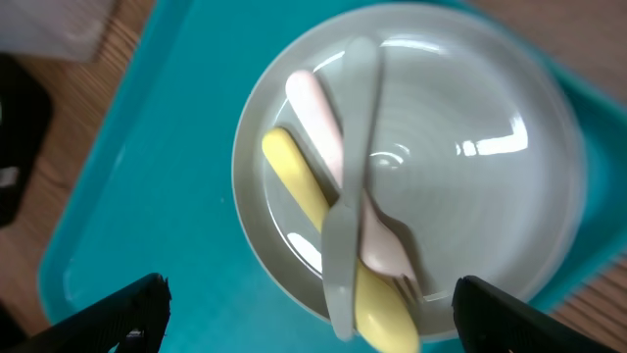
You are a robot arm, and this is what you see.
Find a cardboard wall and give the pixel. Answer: I can't answer that: there isn't a cardboard wall in the photo.
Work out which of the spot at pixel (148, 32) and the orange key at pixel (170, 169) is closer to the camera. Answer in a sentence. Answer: No orange key in view, so I can't say.
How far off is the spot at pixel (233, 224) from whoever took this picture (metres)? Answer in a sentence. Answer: From the look of it, the spot at pixel (233, 224) is 0.237m from the camera.
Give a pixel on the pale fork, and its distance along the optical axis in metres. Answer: (318, 117), 0.194m
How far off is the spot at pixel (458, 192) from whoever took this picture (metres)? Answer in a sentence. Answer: From where the picture was taken, the spot at pixel (458, 192) is about 0.178m away.
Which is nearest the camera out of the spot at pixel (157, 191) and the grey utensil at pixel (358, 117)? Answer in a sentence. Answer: Measured from the camera, the closer of the spot at pixel (157, 191) and the grey utensil at pixel (358, 117) is the grey utensil at pixel (358, 117).
